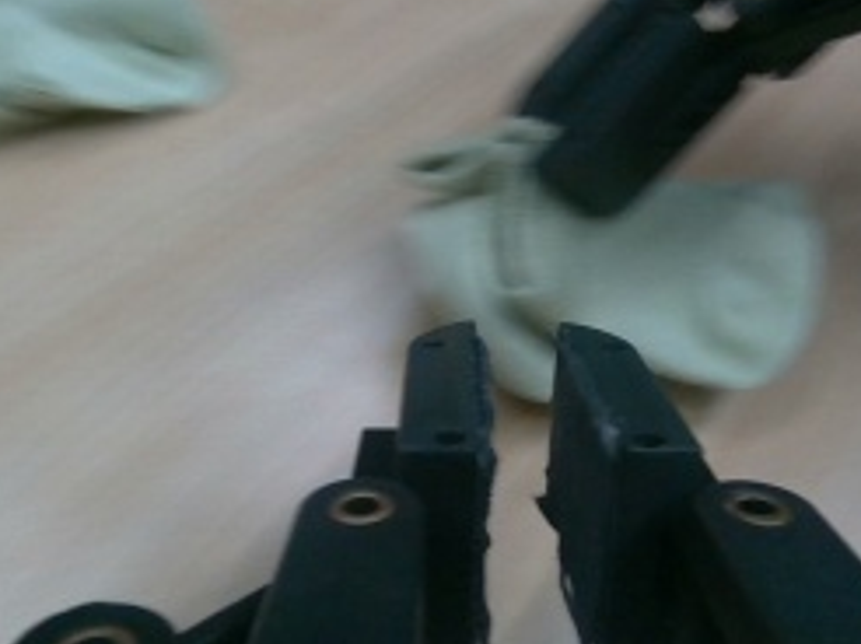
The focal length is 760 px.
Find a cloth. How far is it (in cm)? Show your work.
Pixel: (687, 274)
Edge pixels: (411, 260), (820, 260)
Apparent size = 820 - 411 = 409 px
True size ≈ 10.0 cm
Depth = focal length * true size / apparent size = 760 * 10.0 / 409 = 18.6 cm
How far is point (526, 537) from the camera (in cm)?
14.8
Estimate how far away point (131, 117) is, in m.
0.217
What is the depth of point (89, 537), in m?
0.137
